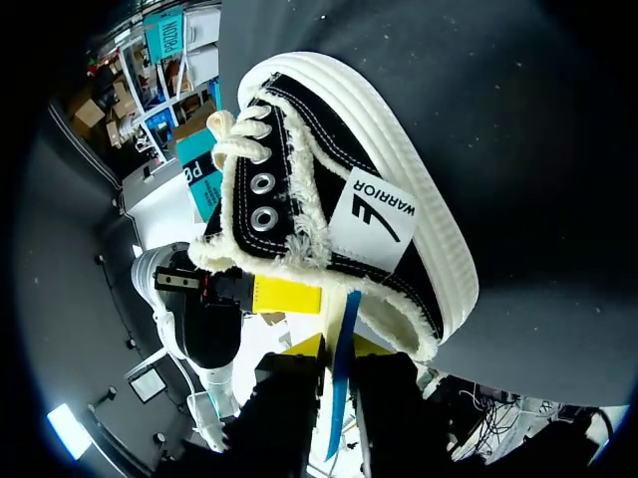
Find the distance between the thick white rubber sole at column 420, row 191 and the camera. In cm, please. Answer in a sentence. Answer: The thick white rubber sole at column 420, row 191 has a depth from the camera of 9.3cm.
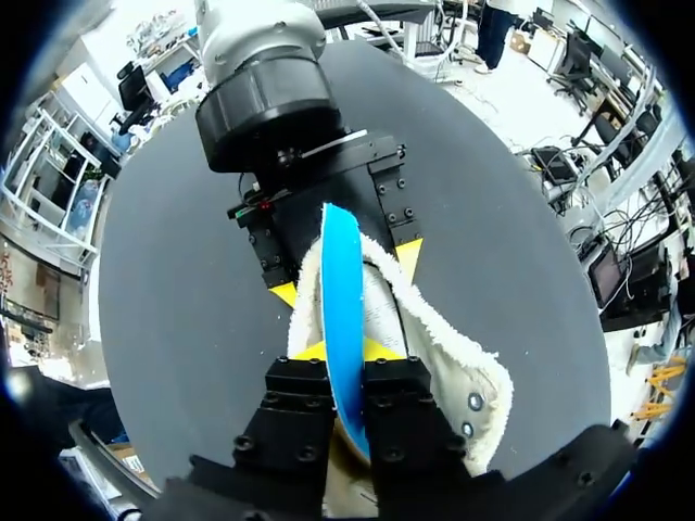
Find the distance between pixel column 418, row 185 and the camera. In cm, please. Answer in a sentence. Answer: Pixel column 418, row 185 has a depth from the camera of 20.5cm.
